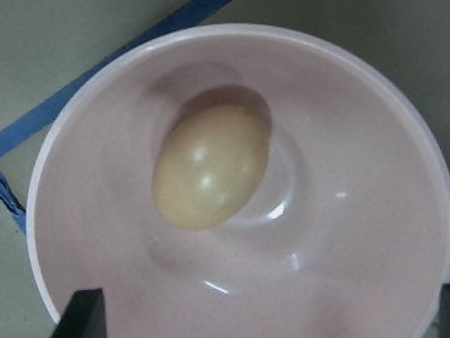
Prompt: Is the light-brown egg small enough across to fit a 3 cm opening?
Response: no

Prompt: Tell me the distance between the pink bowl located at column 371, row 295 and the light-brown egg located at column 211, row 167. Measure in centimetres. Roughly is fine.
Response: About 8 cm.

